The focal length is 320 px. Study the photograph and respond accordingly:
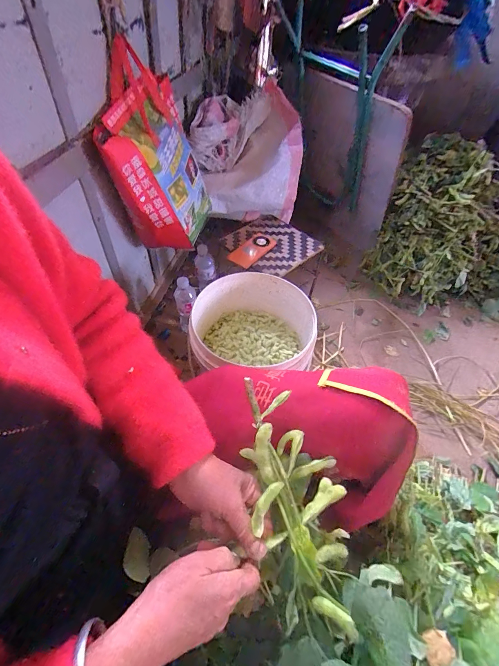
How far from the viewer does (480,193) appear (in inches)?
40.50

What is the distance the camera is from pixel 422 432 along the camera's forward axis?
2.782 feet

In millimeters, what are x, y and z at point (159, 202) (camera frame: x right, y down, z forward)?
(-192, -281, 690)

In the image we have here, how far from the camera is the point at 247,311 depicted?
0.832 m

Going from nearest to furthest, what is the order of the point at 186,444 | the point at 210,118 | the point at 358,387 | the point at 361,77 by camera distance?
1. the point at 186,444
2. the point at 358,387
3. the point at 361,77
4. the point at 210,118

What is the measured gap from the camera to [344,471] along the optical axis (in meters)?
0.406

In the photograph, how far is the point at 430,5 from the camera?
84.5 cm

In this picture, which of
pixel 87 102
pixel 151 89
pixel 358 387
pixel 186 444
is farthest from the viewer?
pixel 151 89

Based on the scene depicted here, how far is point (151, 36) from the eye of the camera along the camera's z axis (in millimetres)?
683

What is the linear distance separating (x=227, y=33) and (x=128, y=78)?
401 mm

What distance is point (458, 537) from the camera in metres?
0.520

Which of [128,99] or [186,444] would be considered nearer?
[186,444]

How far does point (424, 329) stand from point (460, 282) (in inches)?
8.42

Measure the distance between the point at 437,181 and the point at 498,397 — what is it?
27.03 inches

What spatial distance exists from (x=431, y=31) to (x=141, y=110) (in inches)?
36.90

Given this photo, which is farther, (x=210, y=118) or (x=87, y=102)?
(x=210, y=118)

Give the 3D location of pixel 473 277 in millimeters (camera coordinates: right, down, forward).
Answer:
(766, -189, 1100)

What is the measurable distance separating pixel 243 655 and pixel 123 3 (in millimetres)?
980

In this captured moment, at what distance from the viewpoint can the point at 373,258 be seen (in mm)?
1162

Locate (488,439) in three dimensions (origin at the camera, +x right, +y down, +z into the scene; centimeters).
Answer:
(61.5, 27.4, 82.5)

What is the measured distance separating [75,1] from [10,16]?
5.45 inches

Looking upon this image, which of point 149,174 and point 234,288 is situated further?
point 234,288

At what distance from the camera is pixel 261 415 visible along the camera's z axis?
1.185 feet
